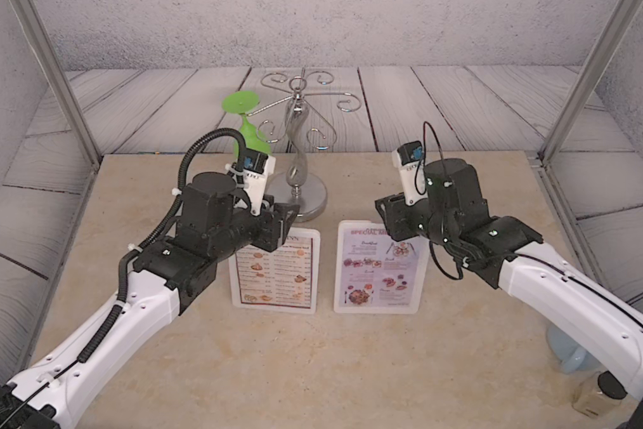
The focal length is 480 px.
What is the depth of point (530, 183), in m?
1.190
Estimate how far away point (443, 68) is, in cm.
108.9
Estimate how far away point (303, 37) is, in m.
1.029
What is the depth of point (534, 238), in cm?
57.1
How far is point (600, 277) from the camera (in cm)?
106.2
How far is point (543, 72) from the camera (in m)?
1.093
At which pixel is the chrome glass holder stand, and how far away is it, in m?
(303, 191), 1.135 m
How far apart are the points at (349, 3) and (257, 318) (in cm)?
66.0
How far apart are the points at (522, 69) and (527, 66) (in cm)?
1.2
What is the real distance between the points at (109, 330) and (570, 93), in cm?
111.0
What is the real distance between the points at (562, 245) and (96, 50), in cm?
111.4
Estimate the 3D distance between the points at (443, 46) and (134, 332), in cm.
86.7
